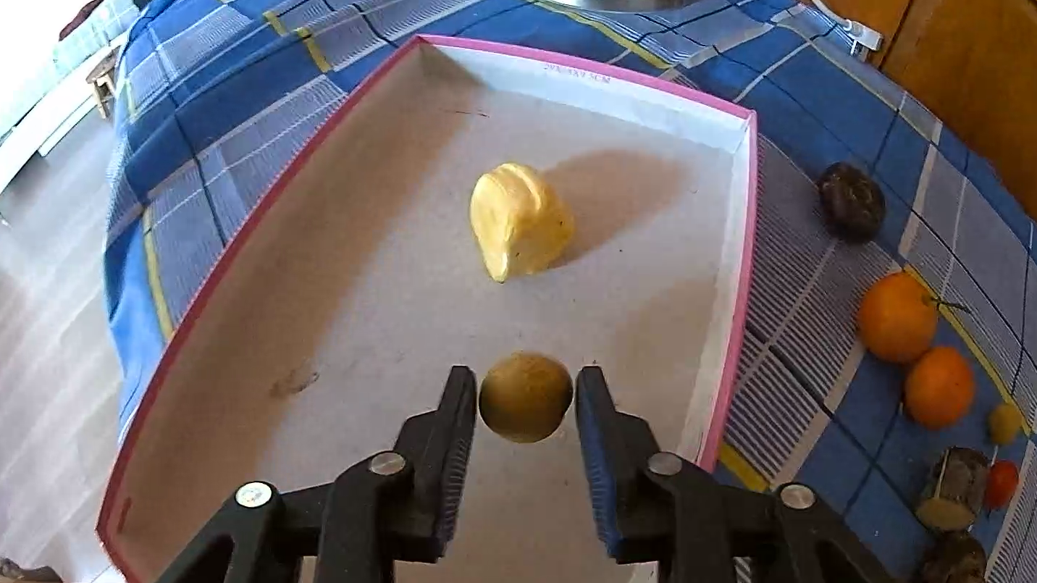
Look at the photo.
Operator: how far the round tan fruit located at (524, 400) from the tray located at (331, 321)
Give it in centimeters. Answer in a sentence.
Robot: The vector from the round tan fruit located at (524, 400) to the tray located at (331, 321) has a length of 9.7 cm.
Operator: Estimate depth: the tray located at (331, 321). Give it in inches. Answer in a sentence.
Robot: From the lens, the tray located at (331, 321) is about 6.6 in away.
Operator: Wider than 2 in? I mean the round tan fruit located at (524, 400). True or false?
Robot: false
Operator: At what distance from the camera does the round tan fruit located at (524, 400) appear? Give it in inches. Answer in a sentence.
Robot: From the viewpoint of this photo, the round tan fruit located at (524, 400) is 4.4 in away.
